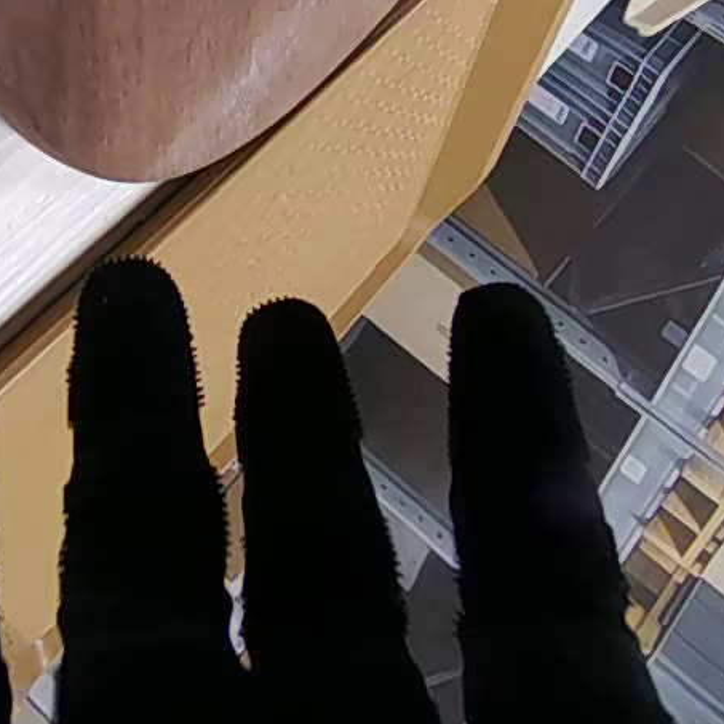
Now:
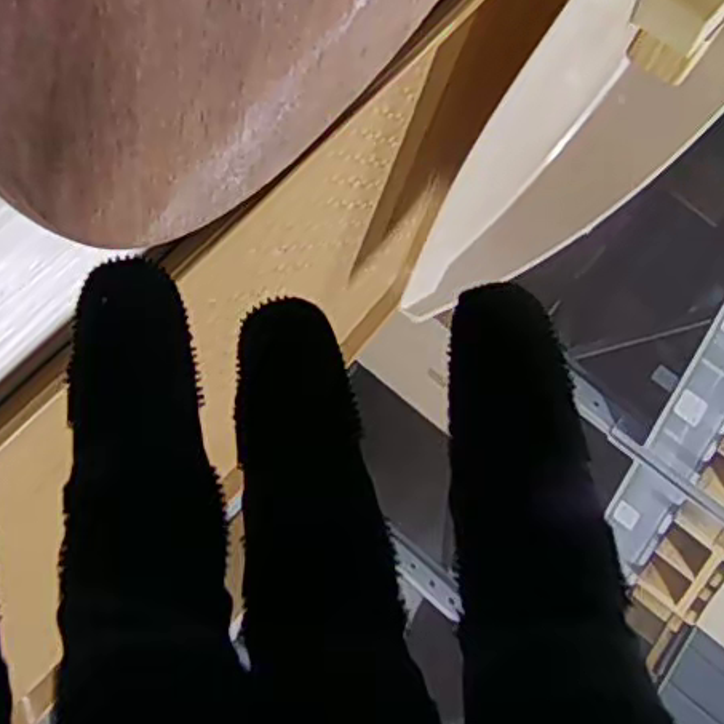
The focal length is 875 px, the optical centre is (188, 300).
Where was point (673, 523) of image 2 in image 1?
[680, 477]
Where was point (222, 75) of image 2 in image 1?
[229, 2]
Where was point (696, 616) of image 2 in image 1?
[701, 568]
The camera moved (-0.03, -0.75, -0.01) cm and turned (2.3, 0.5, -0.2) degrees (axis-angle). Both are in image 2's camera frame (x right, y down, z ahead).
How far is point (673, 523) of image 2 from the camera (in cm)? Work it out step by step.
Same point in image 1: (680, 477)
Lens distortion: small
Without the rotation = (680, 477) rotated by (-2.3, -0.5, 0.2) degrees = (674, 515)
Shift in y = 515 - 523 = -8 px, too small to triangulate
Depth ≈ 66.5 cm
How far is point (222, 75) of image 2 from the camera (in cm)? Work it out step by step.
Same point in image 1: (229, 2)
Lens distortion: small
Without the rotation = (229, 2) rotated by (-2.3, -0.5, 0.2) degrees = (222, 41)
Shift in y = 41 - 75 = -34 px
Pixels from centre = 41 - 300 = -259 px
Depth = (focal length · move down - pixels from centre · move ahead) / shift = (875 · (-0.75) - (-259) · (-0.01)) / (-34) = (-656.25 - 2.59) / (-34) = -658.84 / (-34) = 19.4 cm
